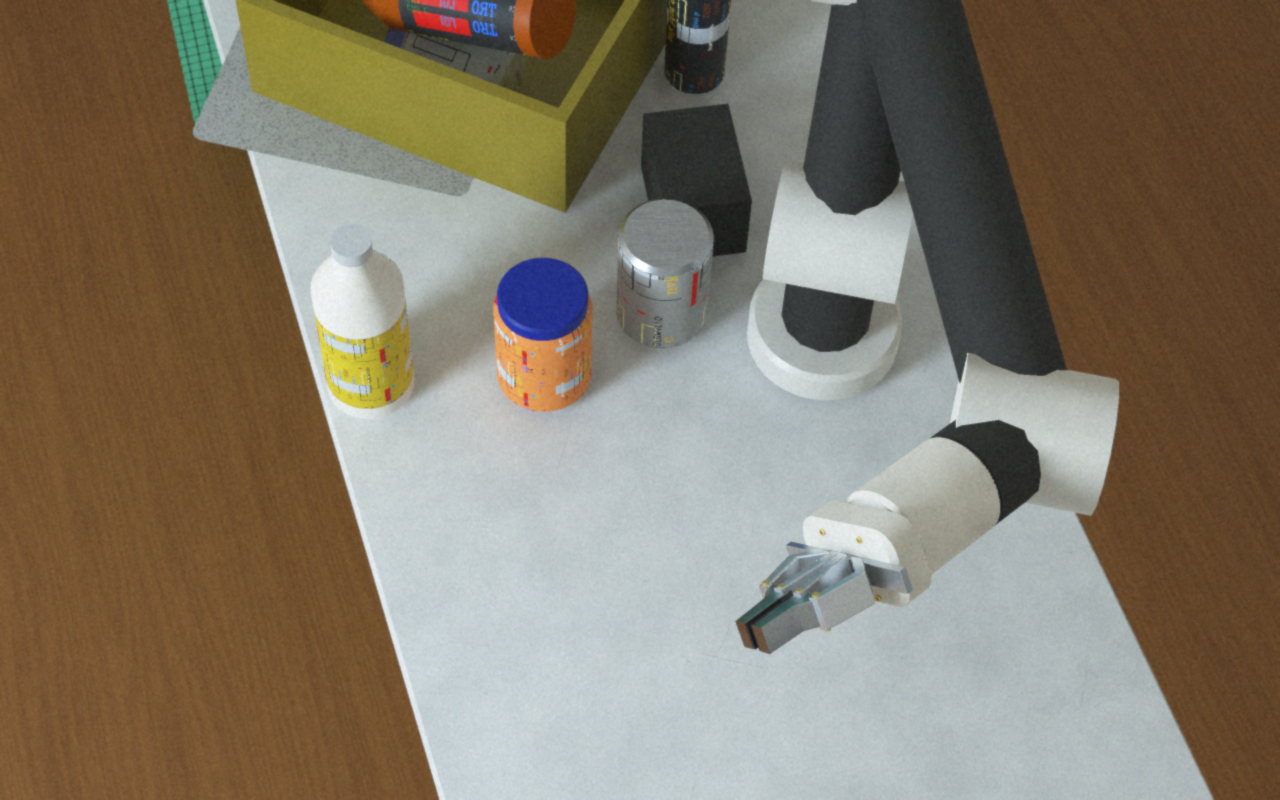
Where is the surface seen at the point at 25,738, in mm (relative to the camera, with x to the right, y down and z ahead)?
(-666, 367, 2480)

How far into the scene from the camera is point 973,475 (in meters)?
1.465

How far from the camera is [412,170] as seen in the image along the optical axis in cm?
193.8

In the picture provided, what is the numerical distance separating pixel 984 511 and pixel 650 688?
1.118ft

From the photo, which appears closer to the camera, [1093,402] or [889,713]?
[1093,402]

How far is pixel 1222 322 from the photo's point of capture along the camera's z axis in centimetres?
280.7

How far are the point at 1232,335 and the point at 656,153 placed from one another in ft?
3.873

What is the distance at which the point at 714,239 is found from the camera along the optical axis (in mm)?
1878

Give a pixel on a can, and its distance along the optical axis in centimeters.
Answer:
[663, 272], 175.9 centimeters

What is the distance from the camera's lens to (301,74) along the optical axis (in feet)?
6.312

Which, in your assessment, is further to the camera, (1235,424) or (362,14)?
(1235,424)

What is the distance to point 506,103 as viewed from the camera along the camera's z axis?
1830mm

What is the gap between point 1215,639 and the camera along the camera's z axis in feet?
8.462

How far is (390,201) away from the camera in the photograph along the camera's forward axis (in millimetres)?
1921

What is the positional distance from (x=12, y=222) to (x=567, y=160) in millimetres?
1213

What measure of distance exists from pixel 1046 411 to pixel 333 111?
2.428 ft

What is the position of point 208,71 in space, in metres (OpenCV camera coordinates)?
(-0.536, -0.408, 2.845)

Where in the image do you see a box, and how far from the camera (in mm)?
(699, 169), 1855 mm

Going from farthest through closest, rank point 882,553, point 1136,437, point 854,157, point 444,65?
1. point 1136,437
2. point 444,65
3. point 854,157
4. point 882,553
